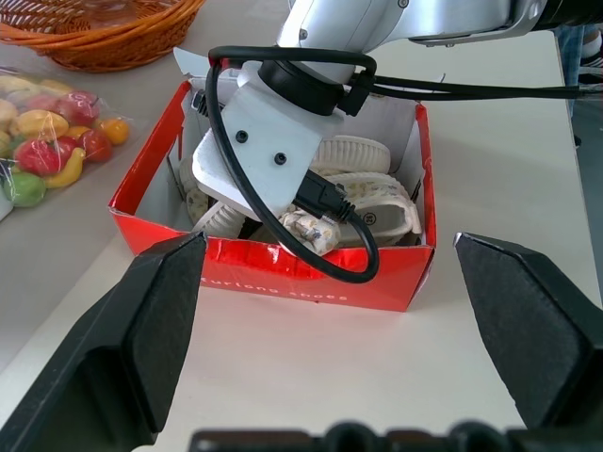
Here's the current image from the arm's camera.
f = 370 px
1. What's the z-distance of point (82,81) from the camera? (Unit: inches) Just the number.
17.2
2. Which one is farther, camera-wise: the shoebox at (283,267) or point (579,336)?
shoebox at (283,267)
3. Tell me how far it is between the shoebox at (283,267) and point (37,330). (Unit: inches) Just the number.
7.0
